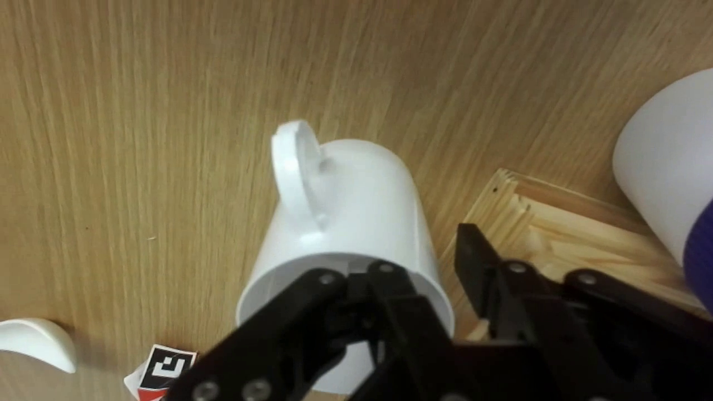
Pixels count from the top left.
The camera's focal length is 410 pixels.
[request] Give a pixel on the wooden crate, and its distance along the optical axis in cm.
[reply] (579,240), 15.9 centimetres
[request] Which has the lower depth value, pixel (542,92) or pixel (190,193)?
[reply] Looks like pixel (542,92).
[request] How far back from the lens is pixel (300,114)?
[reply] Somewhere near 17.6 centimetres.
